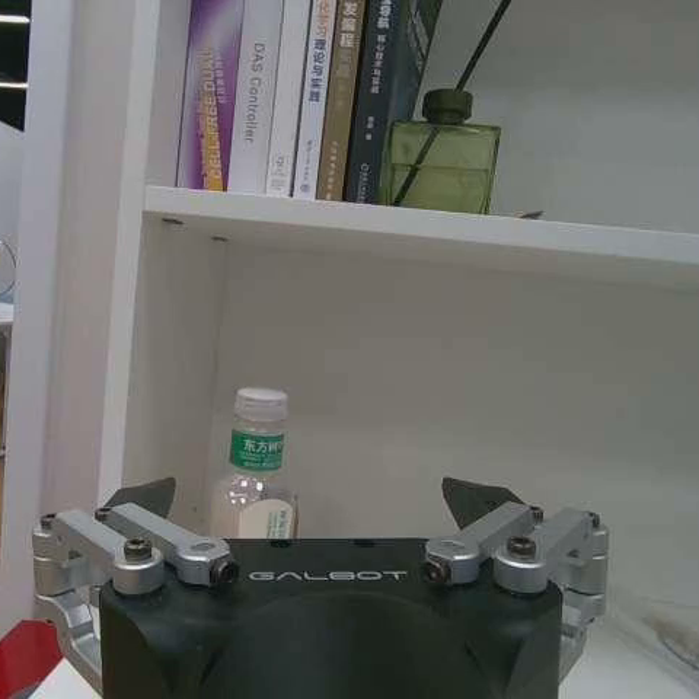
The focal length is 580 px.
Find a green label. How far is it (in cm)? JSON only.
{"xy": [254, 452], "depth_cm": 42.8}
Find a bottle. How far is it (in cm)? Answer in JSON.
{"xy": [251, 508], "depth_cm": 41.8}
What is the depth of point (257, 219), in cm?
39.1
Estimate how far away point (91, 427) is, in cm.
69.9
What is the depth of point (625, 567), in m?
0.601
